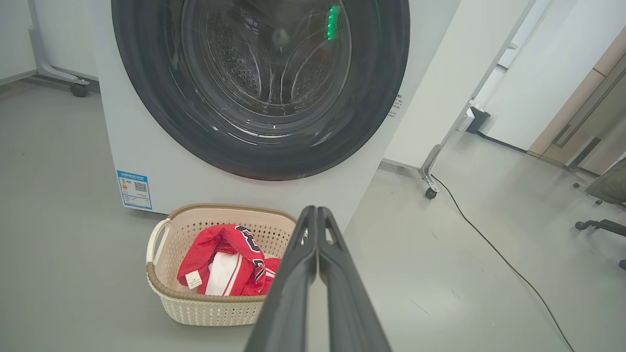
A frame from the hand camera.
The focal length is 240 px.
Relative to the camera, pixel [80, 315] sits at a depth of 40 centimeters.
Relative to the camera, pixel [249, 106] sits at a depth of 51 centimeters.
Relative to the camera, pixel [85, 186] sits at a depth of 59 centimeters.
Relative to the camera, pixel [107, 233] sits at a depth of 52 centimeters.
